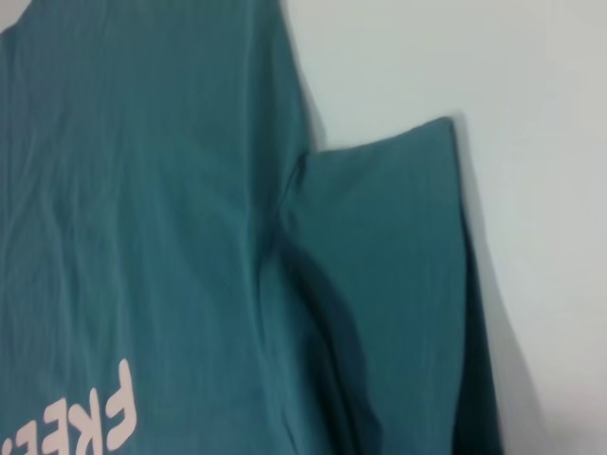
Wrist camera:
From the camera's viewpoint, the closer of pixel 172,167 and pixel 391,226 is pixel 391,226.
Of pixel 83,243 and pixel 360,314, the one farther from the camera is pixel 83,243.
Pixel 552,439 lies at roughly 19 centimeters from the camera.
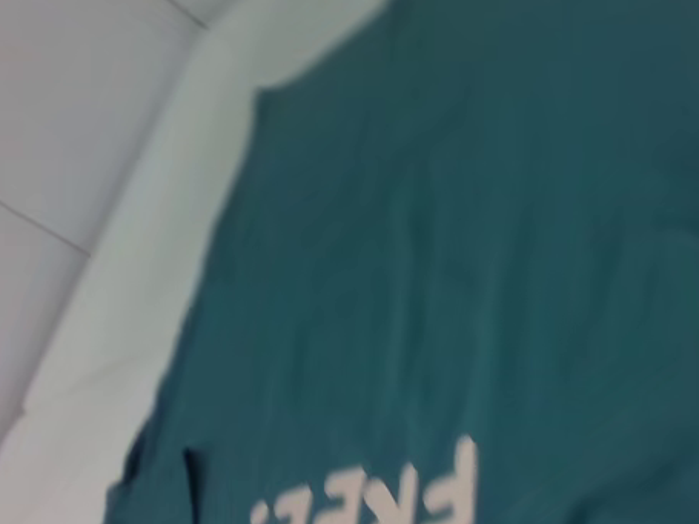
From the camera's viewpoint, the closer of pixel 377,251 and pixel 62,54 is pixel 377,251.
Of pixel 9,48 and pixel 168,263, the one farther from the camera is pixel 9,48.
Pixel 72,507 lies at roughly 74 centimeters from the camera.
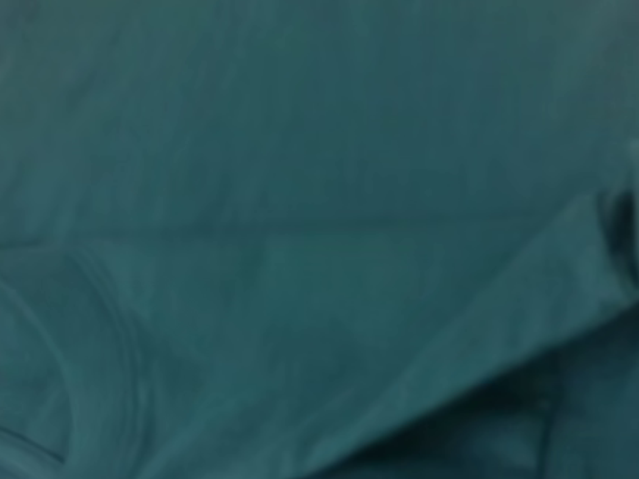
From the camera's viewpoint, the closer of pixel 181,210 and pixel 419,356 is pixel 419,356.
Pixel 171,353 lies at roughly 29 centimeters from the camera.
